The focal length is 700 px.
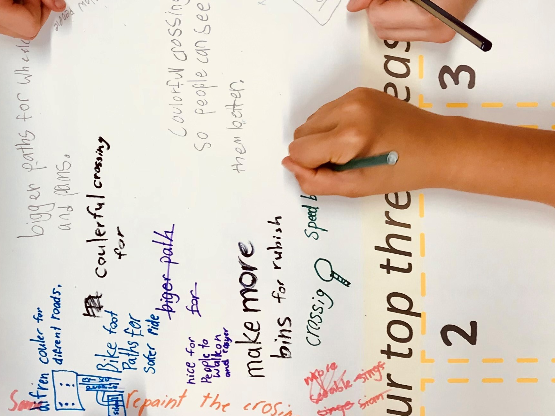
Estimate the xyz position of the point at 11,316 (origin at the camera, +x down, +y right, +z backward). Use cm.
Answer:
(12, -29, -75)

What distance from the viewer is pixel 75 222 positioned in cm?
75

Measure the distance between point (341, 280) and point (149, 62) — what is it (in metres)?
0.32

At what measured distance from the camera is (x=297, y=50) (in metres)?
0.78

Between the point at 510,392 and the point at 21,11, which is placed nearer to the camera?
the point at 21,11

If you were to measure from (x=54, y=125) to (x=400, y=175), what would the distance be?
1.22ft

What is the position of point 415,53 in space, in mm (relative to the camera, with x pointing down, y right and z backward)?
(-174, 150, -811)

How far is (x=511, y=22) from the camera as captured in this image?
2.70ft

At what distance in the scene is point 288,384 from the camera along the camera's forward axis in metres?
0.82

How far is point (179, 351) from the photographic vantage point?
2.59ft

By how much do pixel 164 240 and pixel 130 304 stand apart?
0.26 ft

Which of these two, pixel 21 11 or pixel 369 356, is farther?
pixel 369 356

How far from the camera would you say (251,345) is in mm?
805

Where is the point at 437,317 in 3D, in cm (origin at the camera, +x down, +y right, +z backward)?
(12, 17, -84)

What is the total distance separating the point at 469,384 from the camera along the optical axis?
0.86m

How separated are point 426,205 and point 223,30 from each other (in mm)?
298

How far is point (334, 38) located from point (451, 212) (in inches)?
9.2

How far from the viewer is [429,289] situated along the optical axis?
2.75 feet

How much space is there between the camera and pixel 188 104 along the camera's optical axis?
2.50 ft

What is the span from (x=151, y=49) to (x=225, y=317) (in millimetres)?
308
